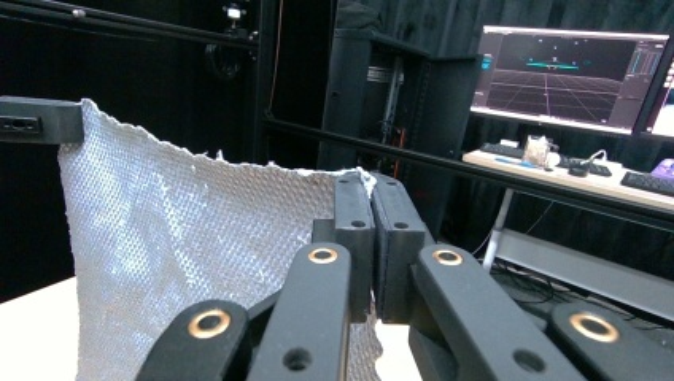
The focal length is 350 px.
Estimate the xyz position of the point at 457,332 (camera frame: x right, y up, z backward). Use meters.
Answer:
(0.020, -0.023, -0.057)

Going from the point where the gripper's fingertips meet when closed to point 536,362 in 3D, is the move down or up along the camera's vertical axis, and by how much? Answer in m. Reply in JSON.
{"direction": "down", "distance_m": 0.017}

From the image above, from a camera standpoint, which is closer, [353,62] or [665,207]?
[665,207]

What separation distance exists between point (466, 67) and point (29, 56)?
150.9cm

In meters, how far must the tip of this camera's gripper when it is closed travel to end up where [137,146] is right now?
0.15

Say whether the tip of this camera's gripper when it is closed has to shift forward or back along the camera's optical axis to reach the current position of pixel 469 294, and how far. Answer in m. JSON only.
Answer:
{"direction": "back", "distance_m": 0.051}

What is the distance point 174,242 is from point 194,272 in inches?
0.80

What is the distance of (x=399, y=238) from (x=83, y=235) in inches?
8.12

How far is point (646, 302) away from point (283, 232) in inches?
66.68

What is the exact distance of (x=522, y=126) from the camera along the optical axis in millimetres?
1740

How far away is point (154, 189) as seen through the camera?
19.0 centimetres

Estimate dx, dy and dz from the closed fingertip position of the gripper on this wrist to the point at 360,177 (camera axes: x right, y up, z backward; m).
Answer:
(-0.001, 0.013, -0.008)

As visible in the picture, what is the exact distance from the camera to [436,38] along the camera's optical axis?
1.94 m

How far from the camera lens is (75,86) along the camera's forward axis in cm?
108.8

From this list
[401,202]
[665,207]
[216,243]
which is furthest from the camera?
[665,207]

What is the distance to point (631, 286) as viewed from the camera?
51.42 inches

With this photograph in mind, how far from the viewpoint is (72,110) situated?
7.56 inches

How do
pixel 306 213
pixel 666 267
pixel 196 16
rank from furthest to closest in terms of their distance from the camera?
pixel 666 267
pixel 196 16
pixel 306 213

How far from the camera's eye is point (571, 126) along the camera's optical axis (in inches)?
52.40

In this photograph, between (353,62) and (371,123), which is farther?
(371,123)

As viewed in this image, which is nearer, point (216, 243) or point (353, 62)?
point (216, 243)

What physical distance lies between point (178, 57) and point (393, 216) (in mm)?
1472

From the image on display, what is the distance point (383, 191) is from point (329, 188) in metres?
0.04

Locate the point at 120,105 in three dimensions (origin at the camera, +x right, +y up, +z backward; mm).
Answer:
(-766, 306, -1217)

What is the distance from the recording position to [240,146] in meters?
1.66

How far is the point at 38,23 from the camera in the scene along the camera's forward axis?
96.8cm

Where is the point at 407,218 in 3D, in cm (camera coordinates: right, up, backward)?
(1.8, -0.7, -8.5)
